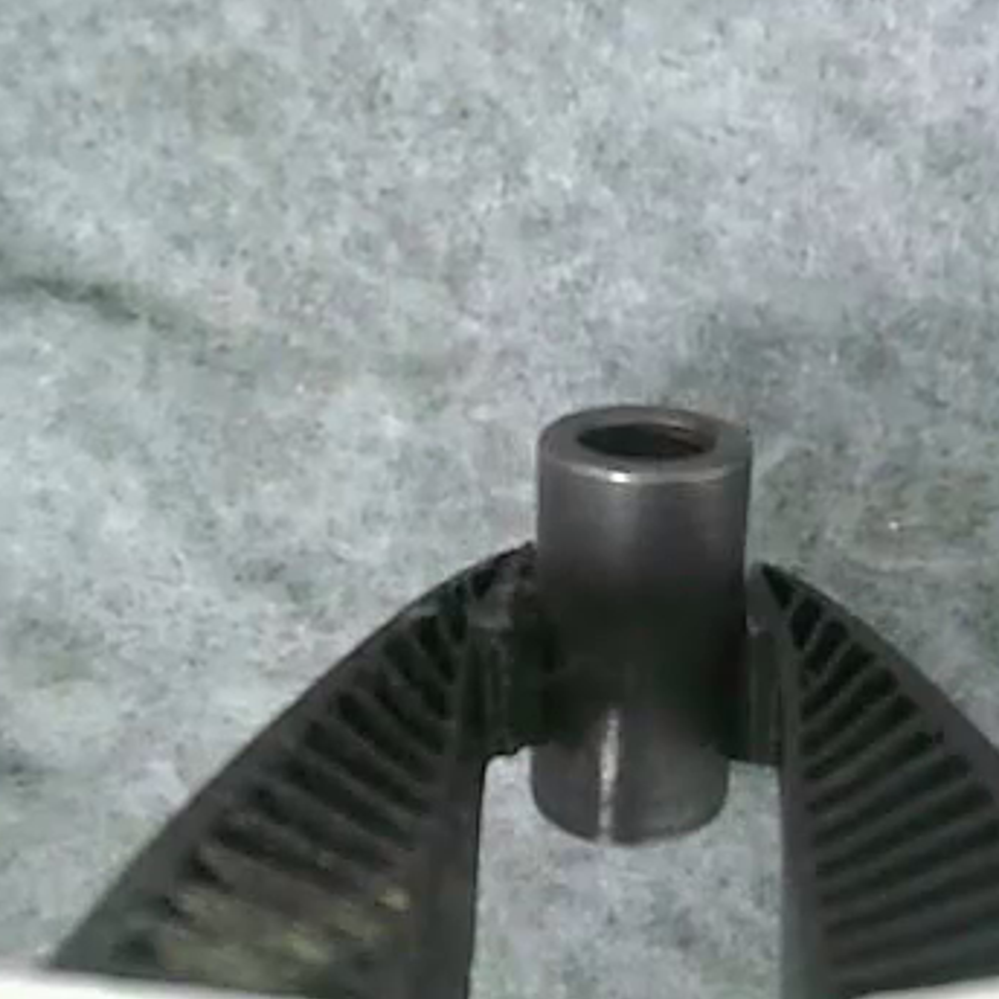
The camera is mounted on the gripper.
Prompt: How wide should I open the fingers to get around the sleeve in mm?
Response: 18 millimetres.

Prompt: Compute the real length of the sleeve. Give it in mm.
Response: 40 millimetres.

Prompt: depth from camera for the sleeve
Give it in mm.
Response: 116 millimetres.

